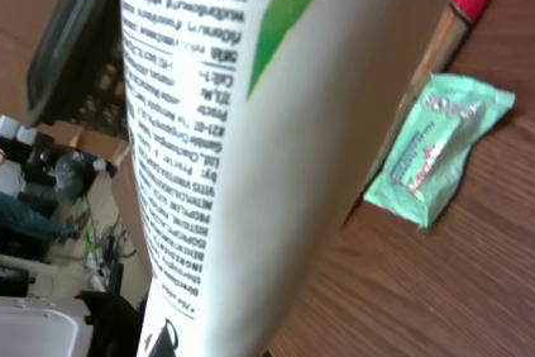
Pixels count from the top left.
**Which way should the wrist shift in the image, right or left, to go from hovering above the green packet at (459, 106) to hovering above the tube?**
Left.

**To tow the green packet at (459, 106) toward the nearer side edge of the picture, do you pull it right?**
Yes.

